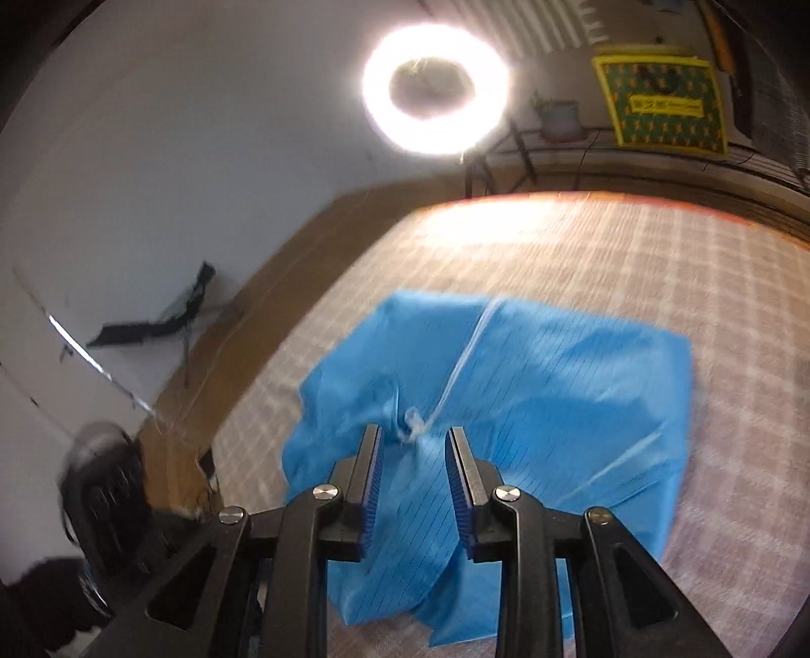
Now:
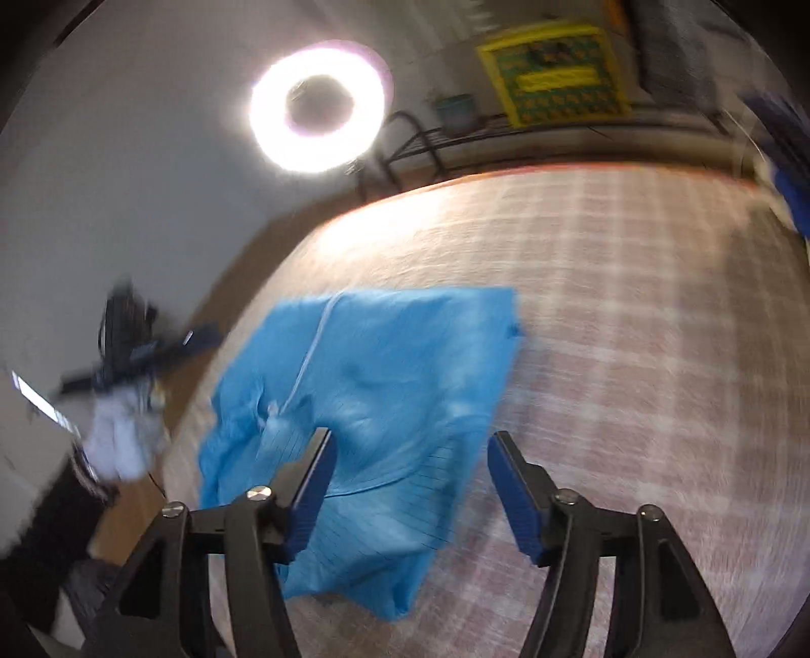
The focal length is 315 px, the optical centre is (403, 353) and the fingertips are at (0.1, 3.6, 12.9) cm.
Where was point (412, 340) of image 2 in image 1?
[600, 370]
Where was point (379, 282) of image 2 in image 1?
[523, 293]
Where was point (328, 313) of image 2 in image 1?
[487, 320]
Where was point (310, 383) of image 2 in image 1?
[466, 395]
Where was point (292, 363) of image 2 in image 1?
[434, 368]
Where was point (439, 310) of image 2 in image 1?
[628, 343]
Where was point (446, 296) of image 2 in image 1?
[633, 330]
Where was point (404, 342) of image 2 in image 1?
[591, 371]
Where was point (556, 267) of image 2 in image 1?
[706, 320]
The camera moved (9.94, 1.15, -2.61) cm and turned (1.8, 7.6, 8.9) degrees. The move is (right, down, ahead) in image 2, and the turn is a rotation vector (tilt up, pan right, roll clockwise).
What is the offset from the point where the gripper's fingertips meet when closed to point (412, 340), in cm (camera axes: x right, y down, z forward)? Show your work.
Match in image 1: (600, 370)
Lens distortion: too large to triangulate
Estimated depth ≈ 22.6 cm
Right of the camera = (x - centre x) × depth / focal length = (412 - 403) × 22.6 / 315 = 0.6 cm
Down from the camera = (y - centre y) × depth / focal length = (340 - 353) × 22.6 / 315 = -0.9 cm
From the fingertips = (right, down, depth) - fingertips = (0.6, -0.9, 22.6) - (0.1, 3.6, 12.9) = (0.5, -4.5, 9.7) cm
Would the fingertips close on that exact spot? no
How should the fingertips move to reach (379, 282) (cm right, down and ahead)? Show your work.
Match in image 1: (523, 293)
Lens distortion: too large to triangulate
Estimated depth ≈ 34.1 cm
Right of the camera ≈ -2.7 cm
Down from the camera ≈ -7.8 cm
From the fingertips = (right, down, depth) - fingertips = (-2.7, -7.8, 34.1) - (0.1, 3.6, 12.9) = (-2.8, -11.4, 21.2) cm
Would the fingertips close on that exact spot? no
